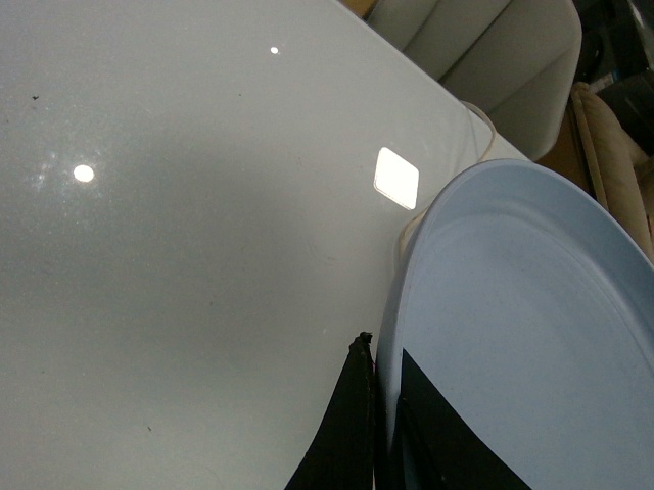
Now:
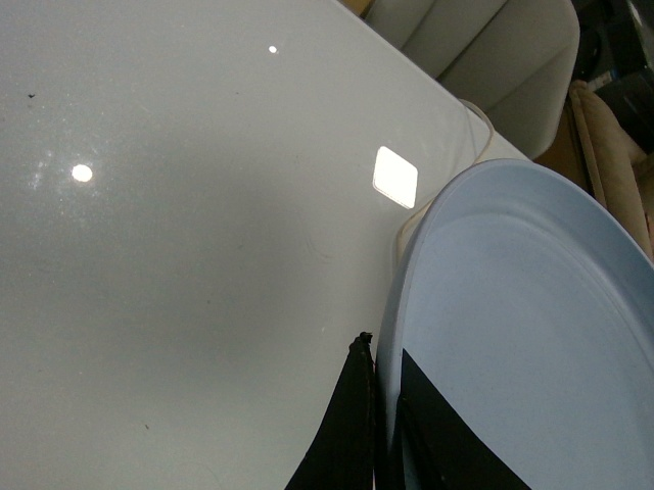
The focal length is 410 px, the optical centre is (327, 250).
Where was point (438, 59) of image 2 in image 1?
[441, 61]
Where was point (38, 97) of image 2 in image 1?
[41, 99]
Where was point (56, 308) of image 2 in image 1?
[59, 310]
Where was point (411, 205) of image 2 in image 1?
[412, 206]
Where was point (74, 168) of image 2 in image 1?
[77, 170]
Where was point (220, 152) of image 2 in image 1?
[222, 154]
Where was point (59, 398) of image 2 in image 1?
[62, 399]
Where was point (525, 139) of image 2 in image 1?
[527, 140]
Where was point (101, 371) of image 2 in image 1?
[104, 372]
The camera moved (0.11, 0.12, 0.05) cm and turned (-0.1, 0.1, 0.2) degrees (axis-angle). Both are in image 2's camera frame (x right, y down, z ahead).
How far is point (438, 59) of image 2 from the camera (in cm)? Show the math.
Same point in image 1: (441, 61)
Lens distortion: small
Corrected for the turn = (441, 61) rotated by (0.1, -0.1, -0.2) degrees = (440, 60)
Shift in x = 440 − 438 = 2 px, too small to triangulate
Estimated depth ≈ 80.6 cm
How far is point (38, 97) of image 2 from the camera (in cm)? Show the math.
Same point in image 1: (41, 99)
Lens distortion: small
Corrected for the turn = (41, 99) rotated by (0.1, -0.1, -0.2) degrees = (39, 99)
Shift in y = 99 − 97 = 2 px, too small to triangulate
Estimated depth ≈ 30.1 cm
